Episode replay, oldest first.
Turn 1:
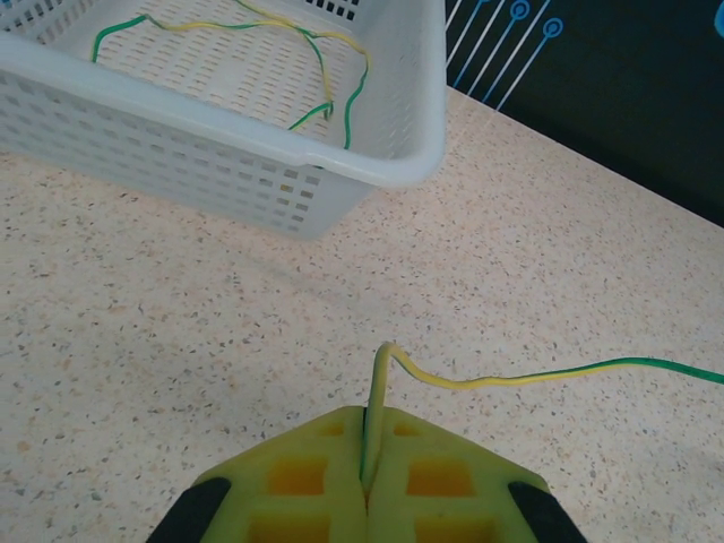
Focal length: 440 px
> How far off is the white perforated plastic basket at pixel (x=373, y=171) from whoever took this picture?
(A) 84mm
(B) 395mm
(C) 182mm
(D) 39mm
(C) 182mm
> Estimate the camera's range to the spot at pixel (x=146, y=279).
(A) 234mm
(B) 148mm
(A) 234mm
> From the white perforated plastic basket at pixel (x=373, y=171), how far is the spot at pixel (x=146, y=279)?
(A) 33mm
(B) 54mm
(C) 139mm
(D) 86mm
(C) 139mm
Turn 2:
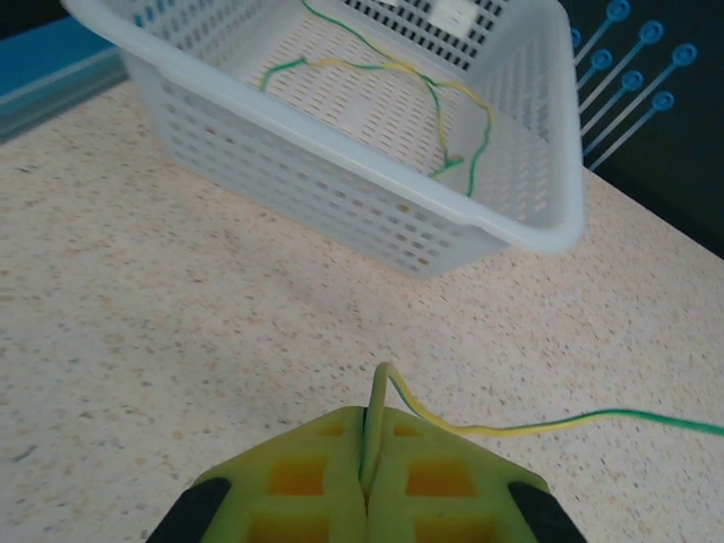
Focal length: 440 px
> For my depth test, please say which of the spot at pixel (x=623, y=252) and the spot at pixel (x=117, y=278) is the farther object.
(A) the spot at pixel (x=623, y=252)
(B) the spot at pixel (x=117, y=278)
(A) the spot at pixel (x=623, y=252)
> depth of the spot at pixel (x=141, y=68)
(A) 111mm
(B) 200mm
(B) 200mm
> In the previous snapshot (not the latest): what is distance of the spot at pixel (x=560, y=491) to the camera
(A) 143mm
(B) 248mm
(B) 248mm
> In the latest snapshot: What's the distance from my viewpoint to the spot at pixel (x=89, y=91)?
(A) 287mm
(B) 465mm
(A) 287mm
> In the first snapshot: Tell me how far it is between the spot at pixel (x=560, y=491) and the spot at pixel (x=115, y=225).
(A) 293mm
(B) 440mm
(A) 293mm
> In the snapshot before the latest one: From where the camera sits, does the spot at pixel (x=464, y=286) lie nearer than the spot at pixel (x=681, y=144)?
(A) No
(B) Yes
(B) Yes
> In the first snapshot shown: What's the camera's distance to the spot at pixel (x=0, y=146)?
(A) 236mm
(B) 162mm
(A) 236mm
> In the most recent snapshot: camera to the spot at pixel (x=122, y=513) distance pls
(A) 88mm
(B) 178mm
(B) 178mm
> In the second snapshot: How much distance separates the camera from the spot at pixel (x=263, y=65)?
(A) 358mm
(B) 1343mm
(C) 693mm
(A) 358mm
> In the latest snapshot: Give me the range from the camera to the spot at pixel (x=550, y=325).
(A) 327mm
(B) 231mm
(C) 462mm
(A) 327mm
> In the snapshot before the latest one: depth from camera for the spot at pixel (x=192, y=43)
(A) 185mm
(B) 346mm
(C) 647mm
(B) 346mm
